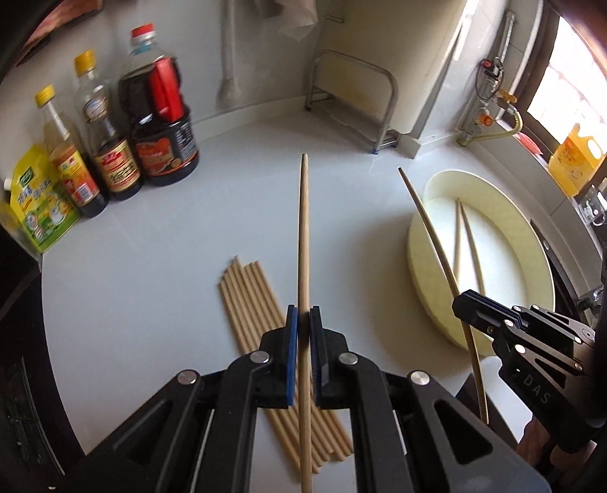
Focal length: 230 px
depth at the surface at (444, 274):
191 millimeters
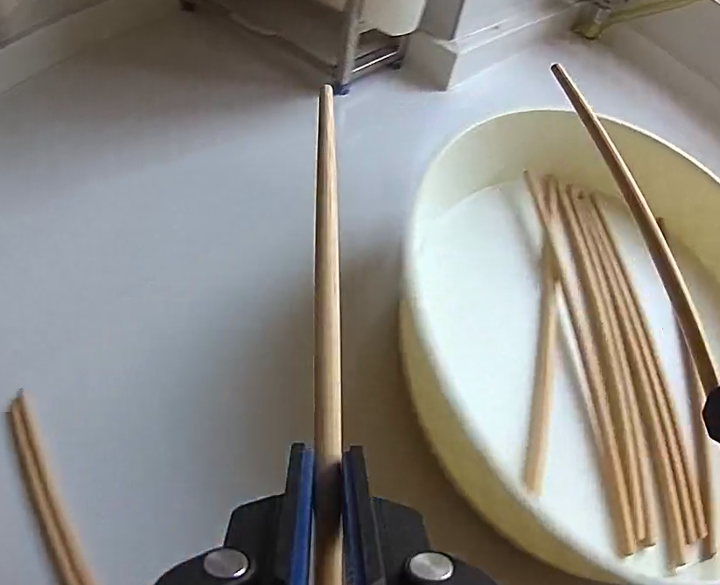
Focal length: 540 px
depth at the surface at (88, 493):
217 millimeters
